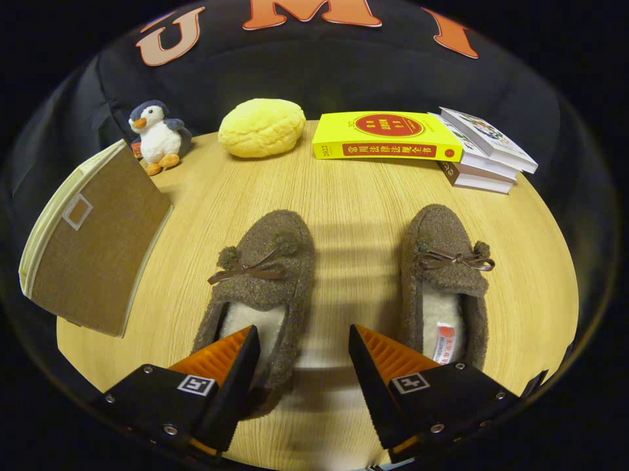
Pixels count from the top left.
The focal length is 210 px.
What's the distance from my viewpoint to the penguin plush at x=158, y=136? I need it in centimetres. Approximately 35.0 cm
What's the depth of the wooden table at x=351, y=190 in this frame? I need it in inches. Approximately 12.3 in
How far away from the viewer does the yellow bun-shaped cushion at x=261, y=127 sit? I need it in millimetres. Approximately 312 mm
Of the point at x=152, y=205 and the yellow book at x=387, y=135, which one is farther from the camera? The yellow book at x=387, y=135
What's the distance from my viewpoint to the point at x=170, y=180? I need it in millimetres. Approximately 389 mm
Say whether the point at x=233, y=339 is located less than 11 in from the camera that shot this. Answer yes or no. Yes
